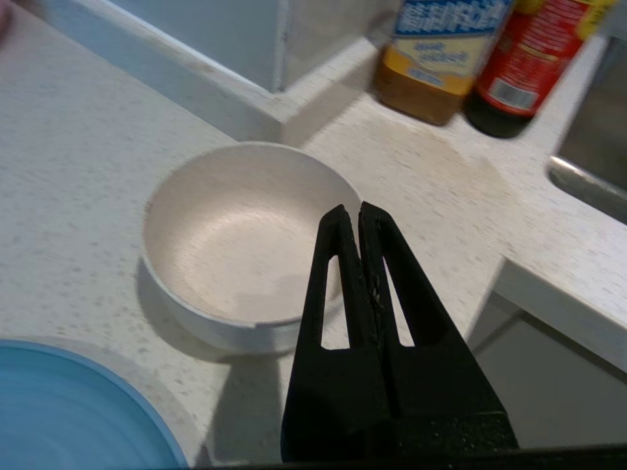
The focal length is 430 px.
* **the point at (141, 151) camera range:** 30.2 centimeters
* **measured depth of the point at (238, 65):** 30.3 centimeters
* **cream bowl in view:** Y
